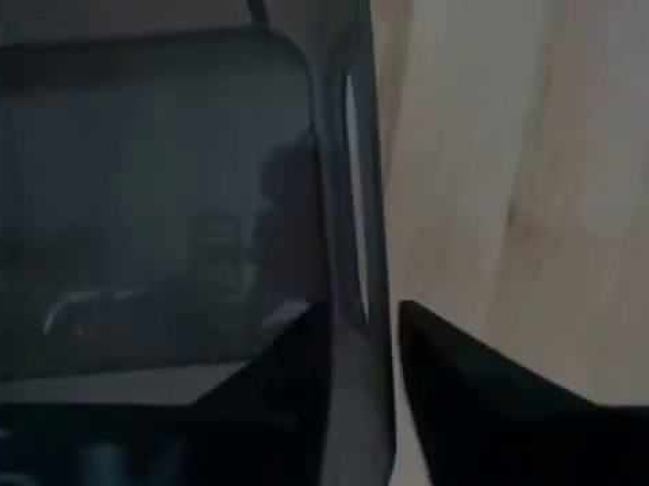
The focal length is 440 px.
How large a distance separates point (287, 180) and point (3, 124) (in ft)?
0.34

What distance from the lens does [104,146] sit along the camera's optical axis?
16.0cm

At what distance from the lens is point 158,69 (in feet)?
0.51

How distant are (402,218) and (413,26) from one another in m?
0.07

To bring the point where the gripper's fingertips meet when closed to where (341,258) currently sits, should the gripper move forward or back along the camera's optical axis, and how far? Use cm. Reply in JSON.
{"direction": "forward", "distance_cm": 5.6}

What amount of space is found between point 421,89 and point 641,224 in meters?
0.10

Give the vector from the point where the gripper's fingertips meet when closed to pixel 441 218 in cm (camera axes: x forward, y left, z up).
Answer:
(5.3, -3.2, 2.9)

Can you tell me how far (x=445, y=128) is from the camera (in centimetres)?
15.8

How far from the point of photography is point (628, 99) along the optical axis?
0.517 ft

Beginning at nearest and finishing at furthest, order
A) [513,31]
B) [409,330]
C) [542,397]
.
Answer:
[542,397]
[409,330]
[513,31]

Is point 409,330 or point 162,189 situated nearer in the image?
point 409,330

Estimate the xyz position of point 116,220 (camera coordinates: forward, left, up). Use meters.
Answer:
(0.163, 0.077, 0.008)

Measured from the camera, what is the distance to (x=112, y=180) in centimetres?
16.2

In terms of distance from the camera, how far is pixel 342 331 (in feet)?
0.55

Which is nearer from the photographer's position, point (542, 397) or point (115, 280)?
point (542, 397)

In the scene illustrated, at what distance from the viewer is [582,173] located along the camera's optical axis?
161mm

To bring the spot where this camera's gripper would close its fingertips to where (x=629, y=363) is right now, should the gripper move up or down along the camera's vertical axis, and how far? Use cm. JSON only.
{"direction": "down", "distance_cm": 2.9}

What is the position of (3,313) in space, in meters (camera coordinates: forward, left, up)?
(0.167, 0.123, -0.027)

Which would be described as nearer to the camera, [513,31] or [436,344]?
[436,344]

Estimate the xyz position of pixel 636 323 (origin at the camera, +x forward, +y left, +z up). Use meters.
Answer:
(0.170, -0.123, -0.032)

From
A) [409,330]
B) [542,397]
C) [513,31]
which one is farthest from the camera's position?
[513,31]

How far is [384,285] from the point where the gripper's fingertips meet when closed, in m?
0.06

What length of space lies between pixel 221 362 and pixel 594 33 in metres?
0.18

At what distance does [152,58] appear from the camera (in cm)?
15.6

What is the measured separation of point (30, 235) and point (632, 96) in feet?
0.75

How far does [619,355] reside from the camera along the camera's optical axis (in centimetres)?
17.1

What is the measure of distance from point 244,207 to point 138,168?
0.04 meters
